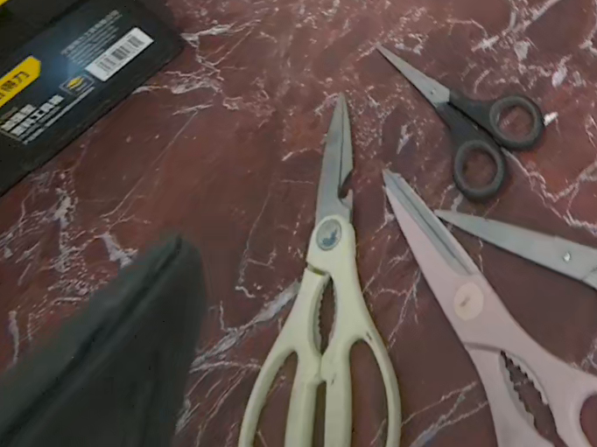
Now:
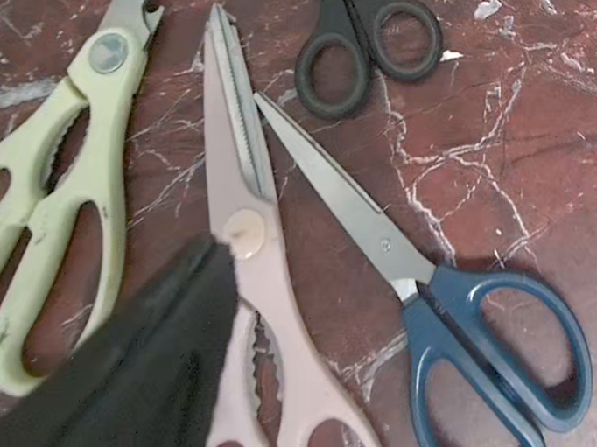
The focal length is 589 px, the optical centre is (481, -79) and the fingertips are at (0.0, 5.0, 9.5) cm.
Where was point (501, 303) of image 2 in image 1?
out of view
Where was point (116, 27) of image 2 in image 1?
[328, 215]
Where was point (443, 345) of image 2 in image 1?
out of view
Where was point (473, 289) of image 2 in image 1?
out of view
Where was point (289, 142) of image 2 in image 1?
[471, 227]
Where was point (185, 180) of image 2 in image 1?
[412, 297]
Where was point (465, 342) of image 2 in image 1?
out of view
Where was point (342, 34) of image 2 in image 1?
[475, 138]
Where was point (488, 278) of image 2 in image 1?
out of view
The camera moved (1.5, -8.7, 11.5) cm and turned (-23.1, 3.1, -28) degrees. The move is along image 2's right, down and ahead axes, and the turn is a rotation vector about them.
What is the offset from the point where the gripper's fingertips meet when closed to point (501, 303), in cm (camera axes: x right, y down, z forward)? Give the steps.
Same point in image 1: out of view, so can't triangulate
Depth ≈ 23.1 cm
Right of the camera ≈ 0.8 cm
Down from the camera ≈ 14.0 cm
Offset = (right, down, depth) − fingertips = (0.8, 14.0, 23.1) − (0.0, 5.0, 9.5) = (0.8, 9.0, 13.6) cm
Between the fingers? no
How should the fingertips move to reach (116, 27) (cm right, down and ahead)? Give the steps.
Same point in image 1: (328, 215)
Lens distortion: small, but non-square pixels can throw off triangulation
Depth ≈ 25.2 cm
Right of the camera ≈ -15.6 cm
Down from the camera ≈ 4.3 cm
Offset = (right, down, depth) − fingertips = (-15.6, 4.3, 25.2) − (0.0, 5.0, 9.5) = (-15.6, -0.7, 15.7) cm
Between the fingers? no
